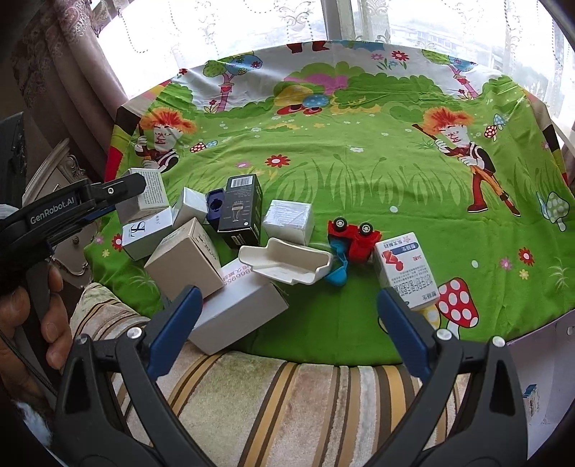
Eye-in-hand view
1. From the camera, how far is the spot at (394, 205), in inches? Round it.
10 inches from the camera.
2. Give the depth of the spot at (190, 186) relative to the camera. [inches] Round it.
I'd say 13 inches.
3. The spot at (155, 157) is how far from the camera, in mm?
I'd estimate 385 millimeters.
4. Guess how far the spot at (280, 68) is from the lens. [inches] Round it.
Depth: 18 inches.
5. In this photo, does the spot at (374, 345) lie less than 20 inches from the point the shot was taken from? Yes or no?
yes
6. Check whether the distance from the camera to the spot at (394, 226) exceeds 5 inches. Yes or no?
yes
